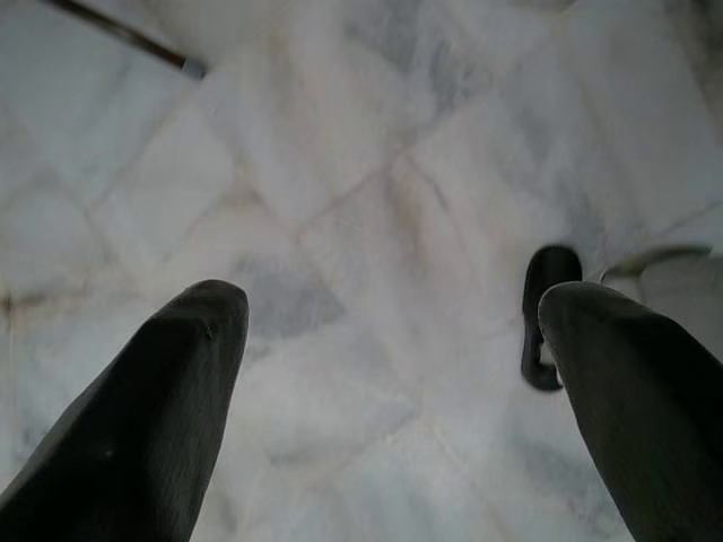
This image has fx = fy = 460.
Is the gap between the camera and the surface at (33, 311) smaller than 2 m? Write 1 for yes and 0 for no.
1
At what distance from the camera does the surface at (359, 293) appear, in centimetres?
It's about 66.2 cm away.
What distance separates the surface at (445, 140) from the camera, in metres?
0.624 m, roughly.
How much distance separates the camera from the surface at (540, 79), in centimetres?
I'd estimate 59.6 cm.
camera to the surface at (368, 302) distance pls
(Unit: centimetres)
Roughly 66.0 cm.
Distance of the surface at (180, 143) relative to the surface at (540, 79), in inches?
Just about 20.9 in.
